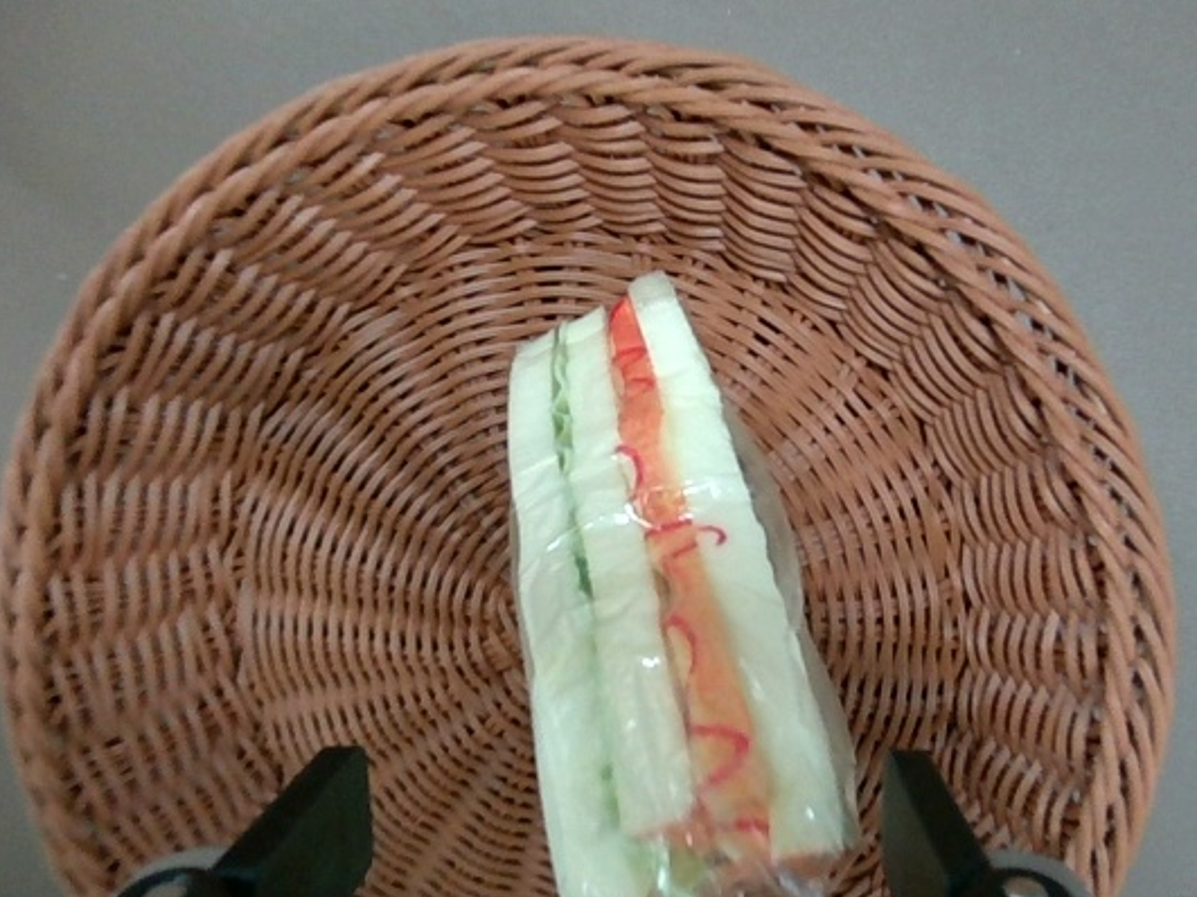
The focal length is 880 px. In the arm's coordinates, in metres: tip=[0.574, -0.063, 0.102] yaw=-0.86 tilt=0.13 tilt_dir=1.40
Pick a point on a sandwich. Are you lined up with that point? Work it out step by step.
Sandwich: at (663, 677)
Going straight down, the gripper lands at: (633, 762)
Gap right in the picture: about 0.008 m
Gap up in the picture: about 0.021 m
Picture right, in the arm's axes = (cos(yaw), sin(yaw)) = (cos(-0.86), sin(-0.86)) = (0.652, -0.758)
Picture up, in the arm's axes = (-sin(yaw), cos(yaw)) = (0.758, 0.652)
Move = gap right * picture right + gap up * picture up = 0.008 * (0.652, -0.758) + 0.021 * (0.758, 0.652) = (0.021, 0.008) m
New position = tip + move = (0.574, -0.063) + (0.021, 0.008) = (0.595, -0.055) m
Distance to move = sqrt(0.021^2 + 0.008^2) = 0.022 m
Lined up (within 0.02 m)? 0.022 >= 0.02, so no
